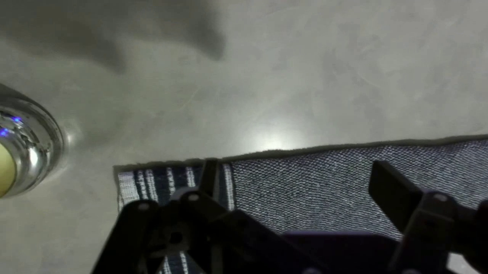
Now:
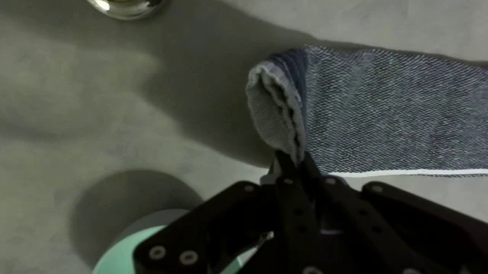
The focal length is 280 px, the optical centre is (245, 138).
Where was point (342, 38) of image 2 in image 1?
[248, 148]
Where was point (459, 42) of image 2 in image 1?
[372, 126]
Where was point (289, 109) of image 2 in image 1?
moved
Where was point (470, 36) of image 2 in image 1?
[382, 119]
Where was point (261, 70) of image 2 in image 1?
moved
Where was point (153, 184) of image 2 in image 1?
out of view
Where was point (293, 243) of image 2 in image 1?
on the gripper
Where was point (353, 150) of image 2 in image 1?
hidden
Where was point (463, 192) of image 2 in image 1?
hidden
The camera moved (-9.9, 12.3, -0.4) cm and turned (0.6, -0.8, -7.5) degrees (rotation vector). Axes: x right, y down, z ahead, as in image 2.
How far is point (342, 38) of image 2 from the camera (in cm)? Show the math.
In image 1: (248, 148)
Lens distortion: small
Corrected for the turn = (248, 148) rotated by (-0.6, 0.8, 7.5) degrees = (250, 151)
Parallax in y = 151 - 38 = 113 px
Pixels from centre = 151 - 138 = 13 px
Depth = (focal length · move down - pixels from centre · move ahead) / parallax = (280 · 12.3 - 13 · (-0.4)) / 113 = (3444 - (-5.2)) / 113 = 3449.2 / 113 = 30.5 cm
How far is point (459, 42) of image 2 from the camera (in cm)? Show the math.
In image 1: (372, 126)
Lens distortion: small
Corrected for the turn = (372, 126) rotated by (-0.6, 0.8, 7.5) degrees = (377, 146)
Parallax in y = 146 - 42 = 104 px
Pixels from centre = 146 - 138 = 8 px
Depth = (focal length · move down - pixels from centre · move ahead) / parallax = (280 · 12.3 - 8 · (-0.4)) / 104 = (3444 - (-3.2)) / 104 = 3447.2 / 104 = 33.1 cm
